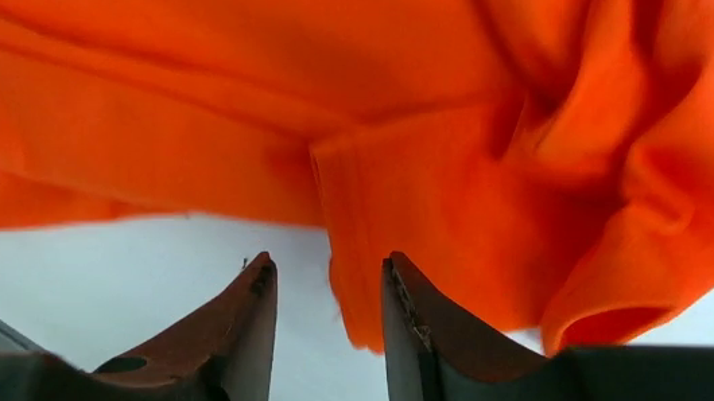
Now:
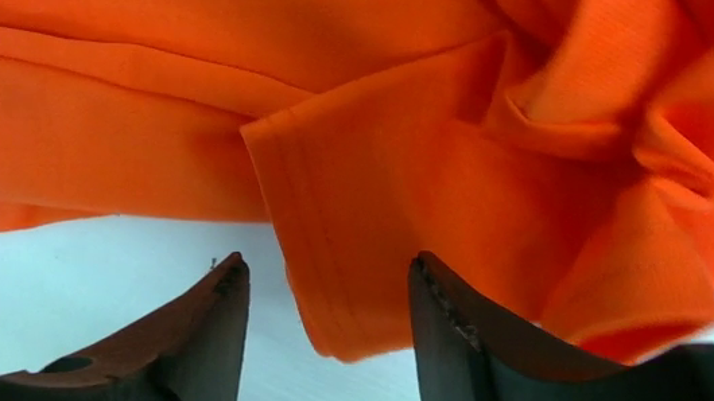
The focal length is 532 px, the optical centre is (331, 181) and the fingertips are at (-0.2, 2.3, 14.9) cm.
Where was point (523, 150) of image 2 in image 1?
[534, 180]
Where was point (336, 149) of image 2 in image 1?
[385, 170]
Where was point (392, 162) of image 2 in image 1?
[427, 183]
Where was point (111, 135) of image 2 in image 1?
[200, 146]
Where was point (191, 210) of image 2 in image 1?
[262, 214]
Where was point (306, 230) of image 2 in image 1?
[355, 233]
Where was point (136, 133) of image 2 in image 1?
[222, 147]
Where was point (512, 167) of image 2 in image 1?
[525, 194]
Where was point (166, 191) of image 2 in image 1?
[240, 195]
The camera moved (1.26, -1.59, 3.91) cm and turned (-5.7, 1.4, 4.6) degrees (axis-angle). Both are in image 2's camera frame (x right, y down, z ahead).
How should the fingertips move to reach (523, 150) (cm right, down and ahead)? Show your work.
Match in image 1: (534, 180)
Lens distortion: small
Without the rotation = (534, 180) rotated by (5.7, -1.4, -4.6) degrees = (518, 111)
Parallax in y = 111 - 150 = -39 px
Pixels from centre = 111 - 181 = -70 px
Depth = (focal length · move down - pixels from centre · move ahead) / parallax = (532 · (-1.59) - (-70) · 3.91) / (-39) = (-845.88 - (-273.7)) / (-39) = -572.18 / (-39) = 14.7 cm
Right of the camera = (x - centre x) · depth / focal length = (523 - 331) · 14.7 / 532 = 5.3 cm
Down from the camera = (y - centre y) · depth / focal length = (150 - 181) · 14.7 / 532 = -0.9 cm
From the fingertips = (right, down, depth) - fingertips = (5.3, -0.9, 14.7) - (-0.2, 2.3, 14.9) = (5.5, -3.2, -0.2) cm
Between the fingers? no
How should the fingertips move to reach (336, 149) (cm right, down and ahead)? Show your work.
Match in image 1: (385, 170)
Lens distortion: small
Without the rotation = (385, 170) rotated by (5.7, -1.4, -4.6) degrees = (369, 113)
Parallax in y = 113 - 149 = -36 px
Pixels from centre = 113 - 181 = -68 px
Depth = (focal length · move down - pixels from centre · move ahead) / parallax = (532 · (-1.59) - (-68) · 3.91) / (-36) = (-845.88 - (-265.88)) / (-36) = -580 / (-36) = 16.1 cm
Right of the camera = (x - centre x) · depth / focal length = (336 - 331) · 16.1 / 532 = 0.2 cm
Down from the camera = (y - centre y) · depth / focal length = (149 - 181) · 16.1 / 532 = -1.0 cm
From the fingertips = (right, down, depth) - fingertips = (0.2, -1.0, 16.1) - (-0.2, 2.3, 14.9) = (0.4, -3.3, 1.2) cm
Between the fingers? no
